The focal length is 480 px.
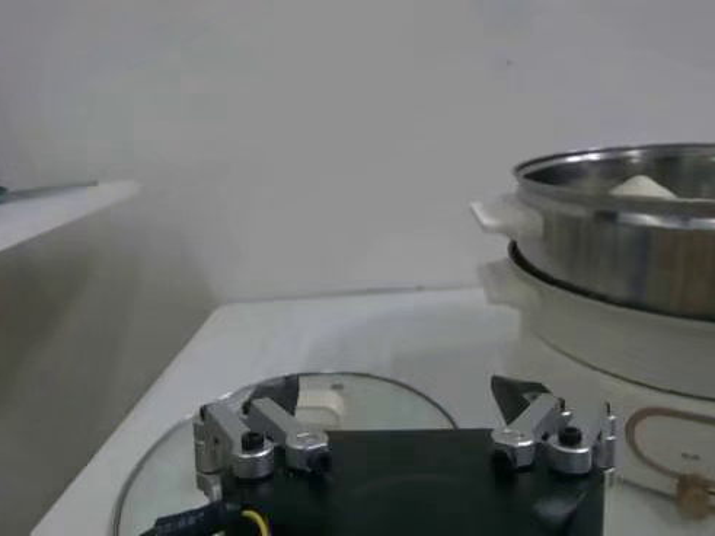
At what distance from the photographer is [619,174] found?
0.479 meters

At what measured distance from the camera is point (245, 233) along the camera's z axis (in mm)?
733

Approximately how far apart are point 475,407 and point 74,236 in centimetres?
64.3

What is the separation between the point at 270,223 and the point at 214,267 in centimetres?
11.5

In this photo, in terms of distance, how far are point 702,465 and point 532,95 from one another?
1.670 ft

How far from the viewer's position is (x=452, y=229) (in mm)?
720

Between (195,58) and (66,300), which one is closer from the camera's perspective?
(195,58)

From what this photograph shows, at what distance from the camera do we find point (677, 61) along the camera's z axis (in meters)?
0.632

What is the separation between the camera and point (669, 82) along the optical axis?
0.641m

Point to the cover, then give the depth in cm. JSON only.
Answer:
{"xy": [340, 401], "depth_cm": 37.6}

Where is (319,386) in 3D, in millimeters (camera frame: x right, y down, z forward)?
(-40, 125, 504)

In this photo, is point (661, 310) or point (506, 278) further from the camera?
point (506, 278)

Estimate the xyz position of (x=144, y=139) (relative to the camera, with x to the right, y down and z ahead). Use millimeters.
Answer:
(-304, -184, 691)

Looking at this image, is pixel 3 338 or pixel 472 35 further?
pixel 3 338

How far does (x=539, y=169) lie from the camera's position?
1.490 ft

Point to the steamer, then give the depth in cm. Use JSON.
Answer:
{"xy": [673, 233], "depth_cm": 27.2}

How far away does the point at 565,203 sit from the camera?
1.058ft

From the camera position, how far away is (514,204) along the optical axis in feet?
1.253

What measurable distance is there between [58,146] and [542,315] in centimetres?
69.5
